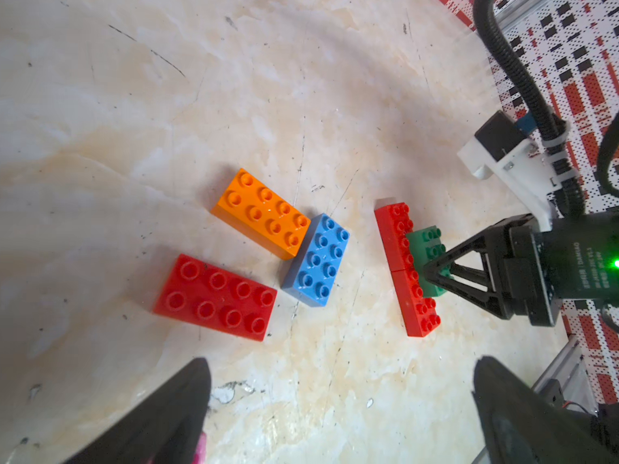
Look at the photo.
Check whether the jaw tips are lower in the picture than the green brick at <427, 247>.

Yes

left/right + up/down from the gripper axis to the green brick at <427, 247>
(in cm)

Right 8.8 cm and down 6.0 cm

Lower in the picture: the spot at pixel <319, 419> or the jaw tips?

The spot at pixel <319, 419>

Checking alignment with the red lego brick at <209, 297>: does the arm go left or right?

Left

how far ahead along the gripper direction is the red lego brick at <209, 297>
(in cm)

5.9 cm

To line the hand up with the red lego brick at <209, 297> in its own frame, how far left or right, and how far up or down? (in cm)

Left 7.6 cm and down 2.2 cm

